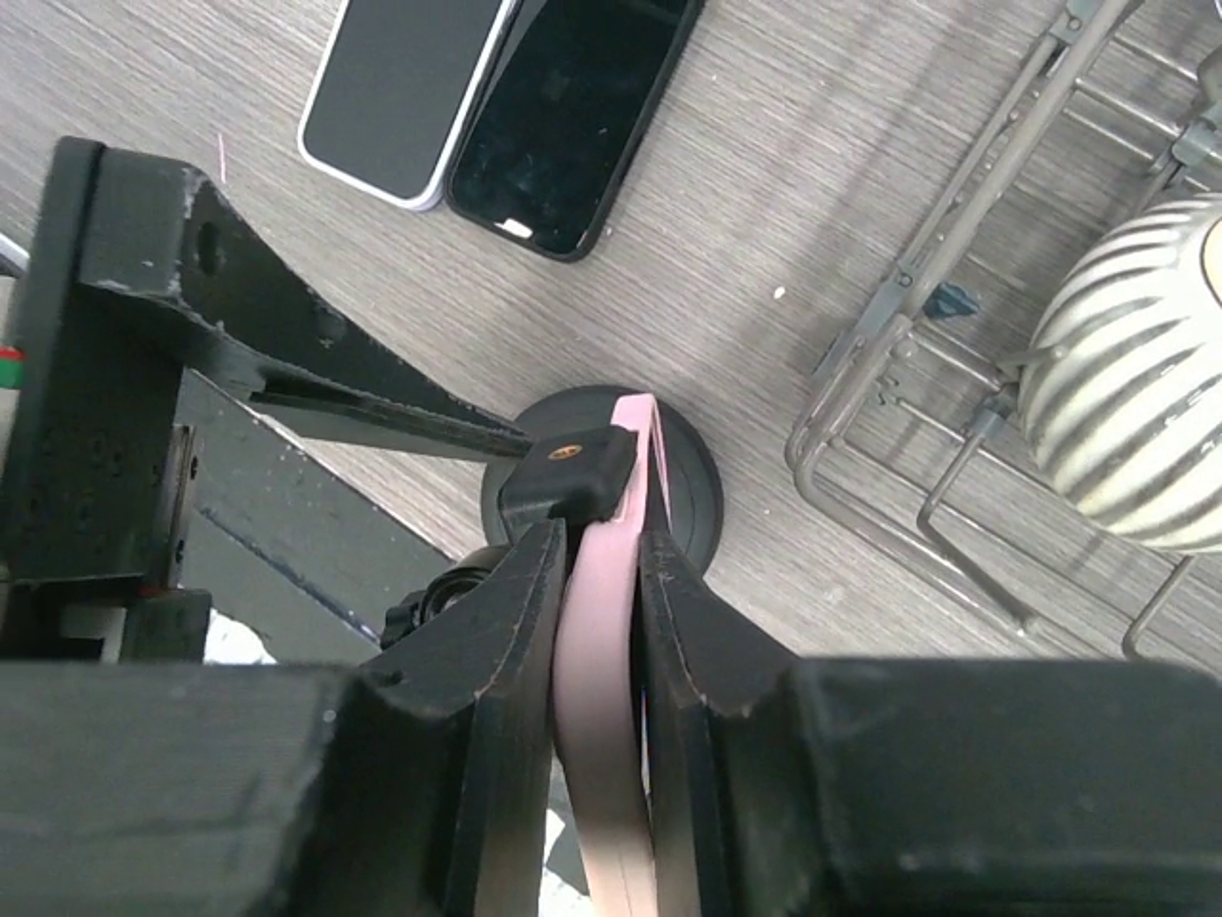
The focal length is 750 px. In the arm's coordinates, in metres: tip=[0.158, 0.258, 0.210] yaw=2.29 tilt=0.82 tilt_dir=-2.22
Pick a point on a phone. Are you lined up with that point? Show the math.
Phone: at (583, 71)
Spot straight below the gripper: (696, 467)
Error right in the picture ~ -0.050 m
Error up in the picture ~ 0.170 m
Picture right, in the arm's axes = (cos(yaw), sin(yaw)) = (cos(2.29), sin(2.29)) = (-0.659, 0.752)
Picture up, in the arm's axes = (-sin(yaw), cos(yaw)) = (-0.752, -0.659)
Move = error right * picture right + error up * picture up = -0.050 * (-0.659, 0.752) + 0.170 * (-0.752, -0.659) = (-0.095, -0.150) m
Goal = tip + move = (0.158, 0.258) + (-0.095, -0.150) = (0.063, 0.108) m
Distance to move = sqrt((-0.095)**2 + (-0.150)**2) = 0.178 m
Lined up (within 0.02 m)? 0.178 >= 0.02, so no
